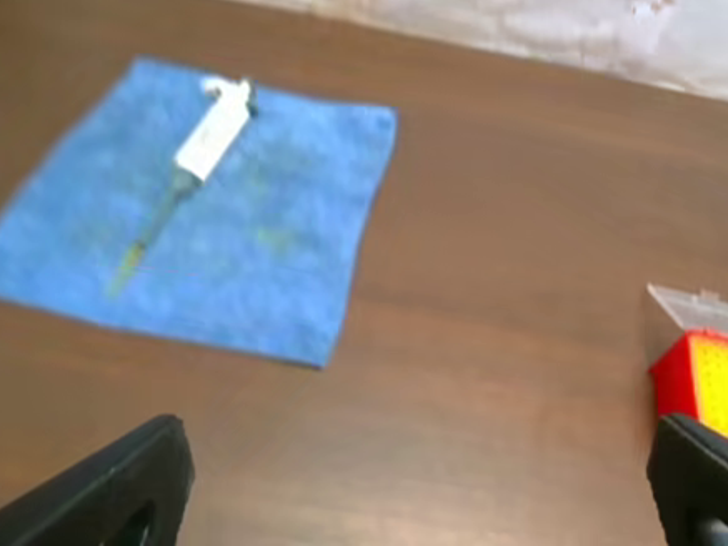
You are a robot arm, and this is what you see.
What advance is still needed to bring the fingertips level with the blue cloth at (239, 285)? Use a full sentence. The blue cloth at (239, 285) lies ahead of the gripper tips, along the gripper axis, by 29.9 cm.
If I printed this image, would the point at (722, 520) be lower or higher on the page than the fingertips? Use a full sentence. The point at (722, 520) is lower in the image.
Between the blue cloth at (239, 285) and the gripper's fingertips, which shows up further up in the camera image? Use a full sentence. In the camera image, the blue cloth at (239, 285) appears further up.
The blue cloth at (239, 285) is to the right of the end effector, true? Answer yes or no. no
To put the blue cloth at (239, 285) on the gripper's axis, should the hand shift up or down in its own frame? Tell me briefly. You'd move down.
